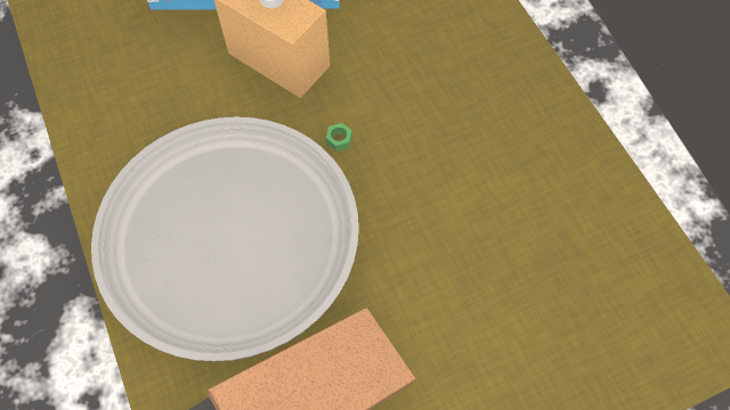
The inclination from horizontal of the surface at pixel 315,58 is 90°.
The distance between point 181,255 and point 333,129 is 13.0 centimetres.
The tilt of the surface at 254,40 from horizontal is 90°.
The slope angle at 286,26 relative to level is 0°.
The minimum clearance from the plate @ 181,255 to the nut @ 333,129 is 1.1 centimetres.
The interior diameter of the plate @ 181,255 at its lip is 15.7 centimetres.
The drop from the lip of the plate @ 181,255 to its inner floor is 1.2 centimetres.
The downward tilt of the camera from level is 64°.
